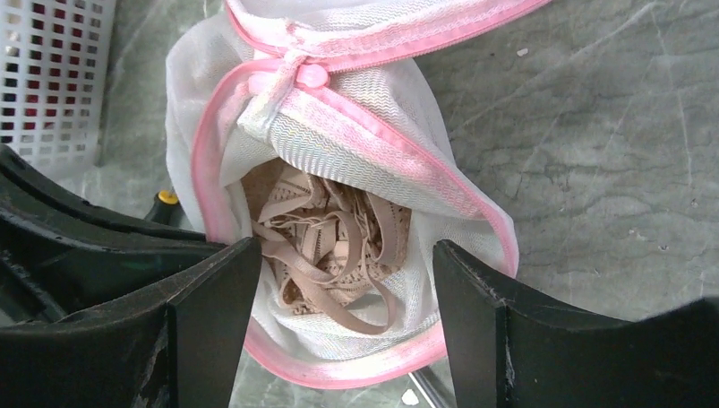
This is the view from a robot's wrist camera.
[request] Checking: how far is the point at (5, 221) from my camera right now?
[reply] 13.5cm
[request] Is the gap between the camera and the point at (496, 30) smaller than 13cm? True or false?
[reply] false
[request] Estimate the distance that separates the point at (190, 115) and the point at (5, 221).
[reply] 8.1cm
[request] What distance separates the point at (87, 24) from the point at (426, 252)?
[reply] 31.2cm
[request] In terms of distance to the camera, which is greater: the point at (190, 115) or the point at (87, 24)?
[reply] the point at (87, 24)
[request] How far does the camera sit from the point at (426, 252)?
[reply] 16.3cm
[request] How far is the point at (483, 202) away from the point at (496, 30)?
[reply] 8.8cm
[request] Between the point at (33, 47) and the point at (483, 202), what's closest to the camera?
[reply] the point at (483, 202)
